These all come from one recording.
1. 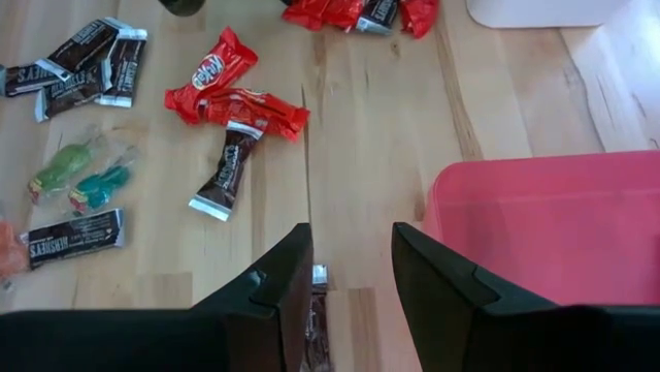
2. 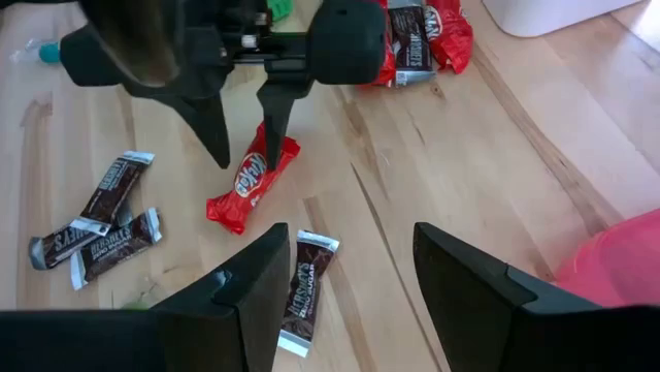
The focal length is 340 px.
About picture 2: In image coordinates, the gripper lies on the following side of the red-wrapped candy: right.
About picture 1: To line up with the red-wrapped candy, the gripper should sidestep left.
